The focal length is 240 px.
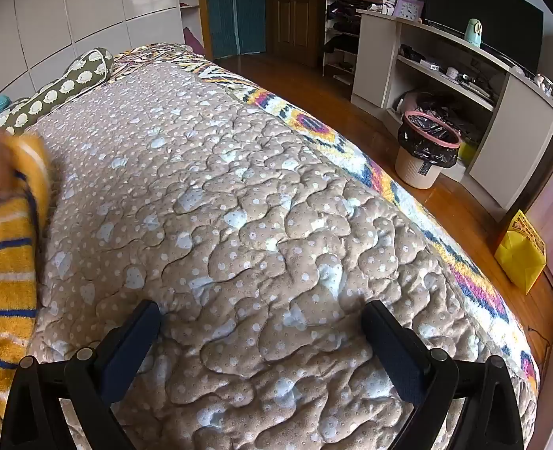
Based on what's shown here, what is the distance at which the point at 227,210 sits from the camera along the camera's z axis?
0.135 metres

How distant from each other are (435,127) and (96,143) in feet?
3.822

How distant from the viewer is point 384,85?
1154 millimetres

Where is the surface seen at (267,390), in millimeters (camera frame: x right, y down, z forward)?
(-3, 66, 80)

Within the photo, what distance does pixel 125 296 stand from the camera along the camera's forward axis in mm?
101

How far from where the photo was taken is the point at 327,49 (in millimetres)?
1677

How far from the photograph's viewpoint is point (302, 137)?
185 mm

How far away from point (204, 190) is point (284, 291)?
8.0 cm

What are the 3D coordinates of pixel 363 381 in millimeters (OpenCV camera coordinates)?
(38, 65, 81)

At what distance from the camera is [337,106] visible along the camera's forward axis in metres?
1.486

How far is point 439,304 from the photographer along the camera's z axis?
0.100 meters

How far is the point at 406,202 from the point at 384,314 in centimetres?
10.4

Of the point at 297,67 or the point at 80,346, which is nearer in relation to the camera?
the point at 80,346

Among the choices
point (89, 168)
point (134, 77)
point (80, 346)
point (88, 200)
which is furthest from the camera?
point (134, 77)

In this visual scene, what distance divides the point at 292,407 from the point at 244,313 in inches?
1.84

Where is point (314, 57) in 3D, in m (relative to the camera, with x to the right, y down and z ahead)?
(0.416, -1.699, 2.024)

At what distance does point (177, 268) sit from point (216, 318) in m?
0.033

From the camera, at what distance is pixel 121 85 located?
35.8 cm

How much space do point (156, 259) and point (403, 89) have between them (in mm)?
1579

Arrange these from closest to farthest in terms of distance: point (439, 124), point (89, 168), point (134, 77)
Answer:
point (89, 168), point (134, 77), point (439, 124)

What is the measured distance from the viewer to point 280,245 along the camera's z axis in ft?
0.401

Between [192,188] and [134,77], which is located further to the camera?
[134,77]

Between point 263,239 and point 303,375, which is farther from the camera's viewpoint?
point 263,239
